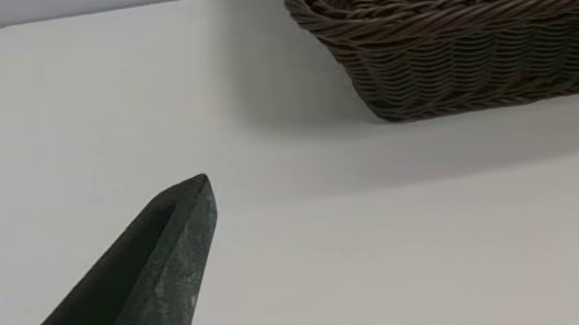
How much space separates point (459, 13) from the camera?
1.061 feet

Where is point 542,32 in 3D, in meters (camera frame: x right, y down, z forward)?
(0.129, -0.067, 0.350)

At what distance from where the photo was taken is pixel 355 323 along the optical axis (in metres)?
0.34

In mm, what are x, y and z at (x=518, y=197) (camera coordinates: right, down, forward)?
(123, 18, 366)

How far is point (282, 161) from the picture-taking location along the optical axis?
0.42m

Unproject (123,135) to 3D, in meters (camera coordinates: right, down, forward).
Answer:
(-0.099, -0.016, 0.462)

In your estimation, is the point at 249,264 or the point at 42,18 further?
the point at 42,18

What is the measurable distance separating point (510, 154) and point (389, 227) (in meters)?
0.08

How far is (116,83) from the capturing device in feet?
1.63

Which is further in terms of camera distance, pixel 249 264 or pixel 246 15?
pixel 246 15

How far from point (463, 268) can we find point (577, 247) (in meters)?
0.06

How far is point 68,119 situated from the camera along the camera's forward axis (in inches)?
18.96

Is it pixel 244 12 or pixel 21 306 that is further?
pixel 244 12

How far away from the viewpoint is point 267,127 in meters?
0.44

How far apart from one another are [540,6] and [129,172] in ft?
0.83

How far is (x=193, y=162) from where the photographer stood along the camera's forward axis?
43.3cm

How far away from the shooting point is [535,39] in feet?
1.17

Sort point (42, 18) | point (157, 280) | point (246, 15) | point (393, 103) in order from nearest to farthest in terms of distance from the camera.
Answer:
point (157, 280) < point (393, 103) < point (246, 15) < point (42, 18)

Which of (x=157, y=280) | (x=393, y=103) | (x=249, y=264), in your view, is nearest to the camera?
(x=157, y=280)

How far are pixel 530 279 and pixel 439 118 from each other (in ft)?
0.41

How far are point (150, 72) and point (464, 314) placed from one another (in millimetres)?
278

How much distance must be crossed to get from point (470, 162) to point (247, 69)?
168mm

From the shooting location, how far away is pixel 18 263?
1.336 ft
